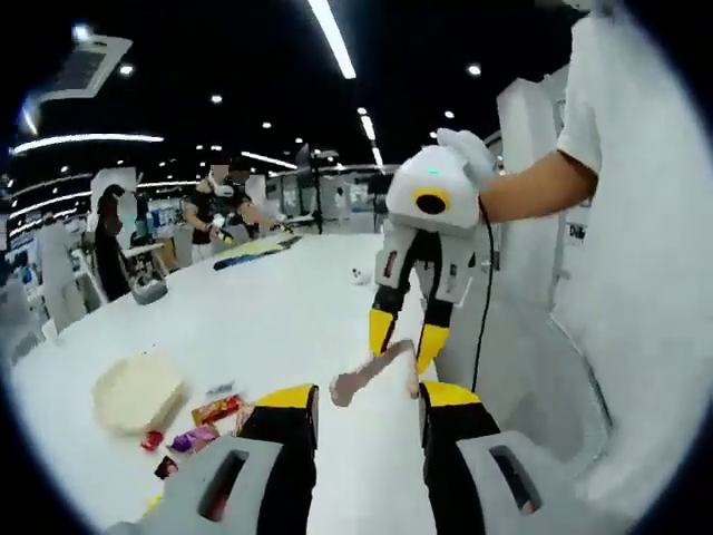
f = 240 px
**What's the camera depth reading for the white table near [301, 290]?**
73.6 cm

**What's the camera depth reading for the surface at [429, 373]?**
36.3 cm

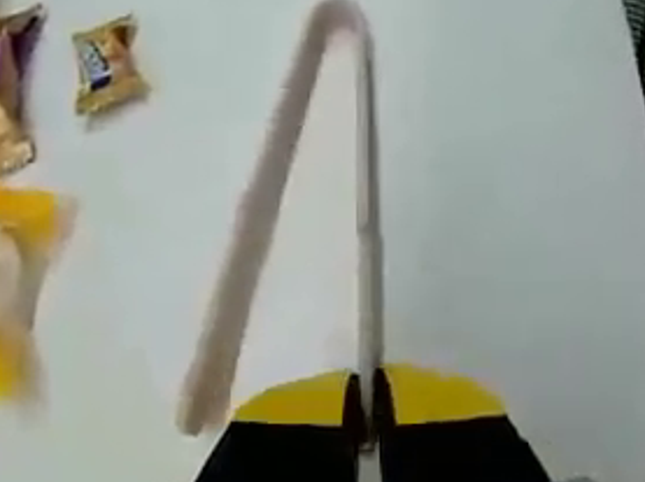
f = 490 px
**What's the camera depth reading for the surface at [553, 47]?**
15.4 cm

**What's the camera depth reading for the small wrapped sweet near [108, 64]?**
16.2 cm

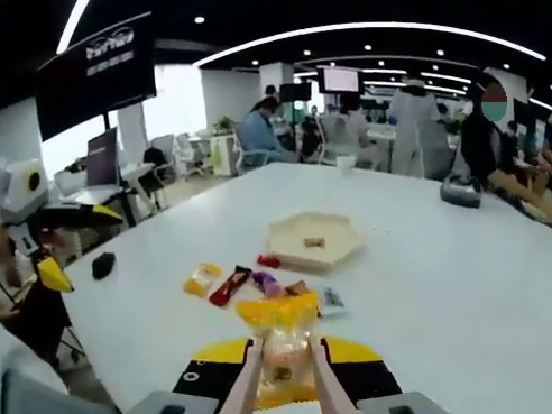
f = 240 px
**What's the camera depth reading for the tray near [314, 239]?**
50.7 cm

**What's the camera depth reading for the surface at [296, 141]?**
411.1 cm

